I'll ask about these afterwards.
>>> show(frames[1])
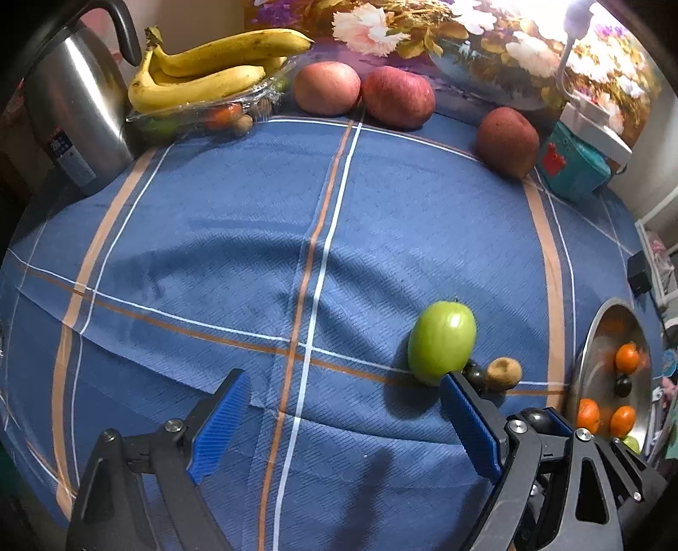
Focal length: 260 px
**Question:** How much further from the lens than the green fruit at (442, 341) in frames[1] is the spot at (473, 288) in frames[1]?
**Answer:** Approximately 4.3 centimetres

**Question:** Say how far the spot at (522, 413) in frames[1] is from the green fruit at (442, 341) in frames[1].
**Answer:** Approximately 9.7 centimetres

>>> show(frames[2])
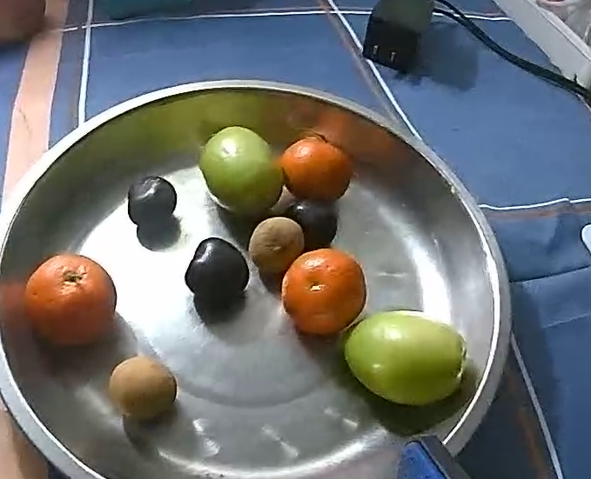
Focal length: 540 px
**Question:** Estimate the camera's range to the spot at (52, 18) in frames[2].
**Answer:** Approximately 39.1 centimetres

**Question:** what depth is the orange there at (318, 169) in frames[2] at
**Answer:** Approximately 26.6 centimetres

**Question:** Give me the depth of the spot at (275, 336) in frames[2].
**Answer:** Approximately 24.1 centimetres

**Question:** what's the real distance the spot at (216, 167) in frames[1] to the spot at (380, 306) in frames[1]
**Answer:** Approximately 19.3 centimetres

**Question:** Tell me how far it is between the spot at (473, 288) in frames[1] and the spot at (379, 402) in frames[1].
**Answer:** Approximately 10.5 centimetres

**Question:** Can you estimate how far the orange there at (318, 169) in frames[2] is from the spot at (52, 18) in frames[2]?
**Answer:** Approximately 28.8 centimetres

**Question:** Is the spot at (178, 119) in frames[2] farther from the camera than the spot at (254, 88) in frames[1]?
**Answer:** Yes

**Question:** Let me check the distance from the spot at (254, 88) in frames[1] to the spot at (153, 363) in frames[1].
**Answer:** Approximately 24.1 centimetres

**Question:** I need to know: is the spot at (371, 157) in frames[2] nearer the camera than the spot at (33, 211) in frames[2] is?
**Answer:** No

